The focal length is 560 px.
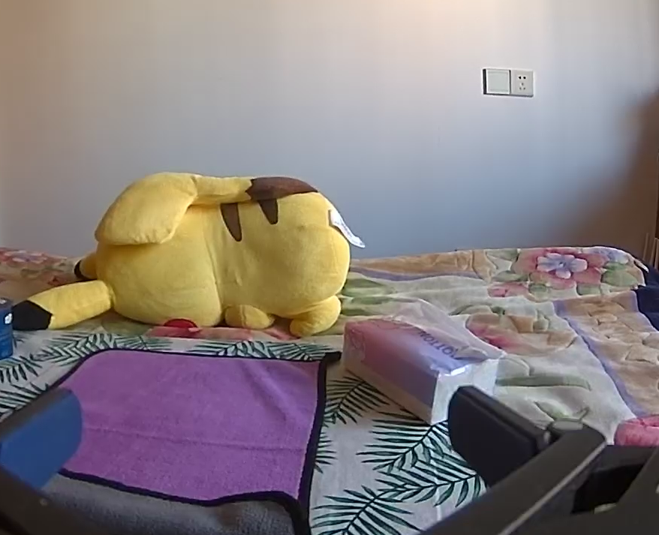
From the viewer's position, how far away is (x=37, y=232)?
1899mm

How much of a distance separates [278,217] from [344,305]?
189mm

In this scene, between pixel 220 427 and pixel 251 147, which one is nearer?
pixel 220 427

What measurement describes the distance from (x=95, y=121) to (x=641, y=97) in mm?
1907

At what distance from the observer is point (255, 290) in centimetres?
78.7

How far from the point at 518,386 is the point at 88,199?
169.5 cm

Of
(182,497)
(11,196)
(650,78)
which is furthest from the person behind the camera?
(11,196)

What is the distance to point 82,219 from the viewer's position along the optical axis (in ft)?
6.154

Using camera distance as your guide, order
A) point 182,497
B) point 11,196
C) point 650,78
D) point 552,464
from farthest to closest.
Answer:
point 11,196
point 650,78
point 182,497
point 552,464

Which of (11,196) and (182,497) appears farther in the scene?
(11,196)

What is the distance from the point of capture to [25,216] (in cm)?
188.3

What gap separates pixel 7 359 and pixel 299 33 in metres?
1.415

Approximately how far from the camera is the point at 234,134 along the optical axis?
5.812 ft

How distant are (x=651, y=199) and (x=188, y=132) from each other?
163.3 centimetres

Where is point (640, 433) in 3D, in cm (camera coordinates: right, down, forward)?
(33.1, 17.2, 50.0)

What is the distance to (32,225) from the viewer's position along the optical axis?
74.54 inches

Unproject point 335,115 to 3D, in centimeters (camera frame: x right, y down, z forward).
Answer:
(2.6, -48.5, 174.0)

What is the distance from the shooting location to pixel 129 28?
168.5 cm

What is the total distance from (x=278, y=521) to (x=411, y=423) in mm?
209

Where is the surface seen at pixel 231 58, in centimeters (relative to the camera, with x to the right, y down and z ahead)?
(-30.9, -68.2, 170.6)

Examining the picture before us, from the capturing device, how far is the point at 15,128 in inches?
70.56

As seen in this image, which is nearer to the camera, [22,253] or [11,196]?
[22,253]

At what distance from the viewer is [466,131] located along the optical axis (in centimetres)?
172.4
